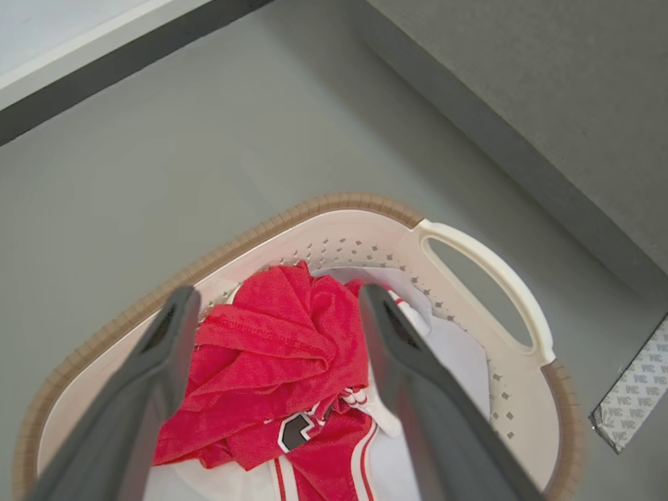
1. In the actual world, the patterned tape strip near x=647, y=381 is how far from the spot at pixel x=620, y=453? Tell me briefly.
Somewhere around 8.1 centimeters.
2. At which pixel can you see the crumpled red garment, and how far away, in cm?
x=271, y=360, 26.3 centimeters
3. Please tell me the depth of the spot at pixel x=541, y=233 as seen from the camera. Tell me briefly.
Roughly 46.9 centimeters from the viewpoint.
